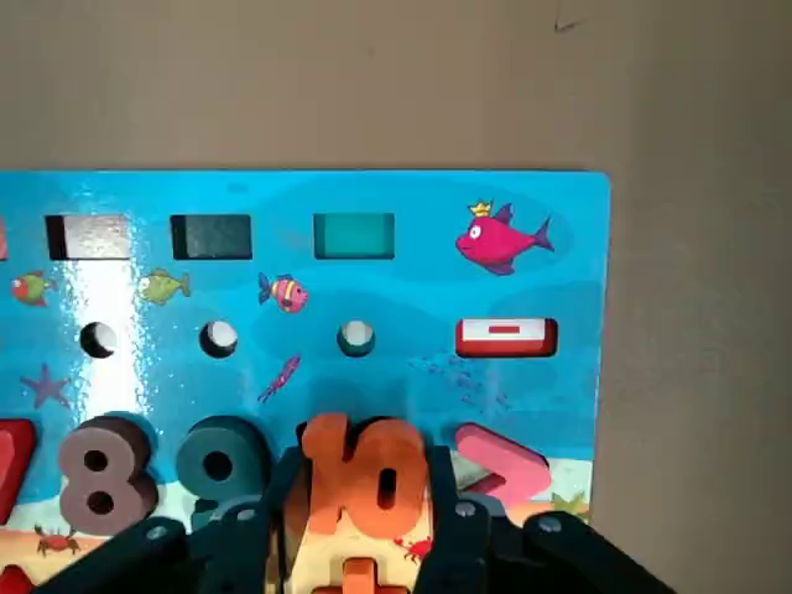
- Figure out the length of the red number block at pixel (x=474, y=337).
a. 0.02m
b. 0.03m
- b. 0.03m
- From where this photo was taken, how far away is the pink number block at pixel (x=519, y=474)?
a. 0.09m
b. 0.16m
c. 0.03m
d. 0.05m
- b. 0.16m
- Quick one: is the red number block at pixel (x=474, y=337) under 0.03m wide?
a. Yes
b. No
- a. Yes
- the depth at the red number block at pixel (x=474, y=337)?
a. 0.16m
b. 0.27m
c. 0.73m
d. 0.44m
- a. 0.16m
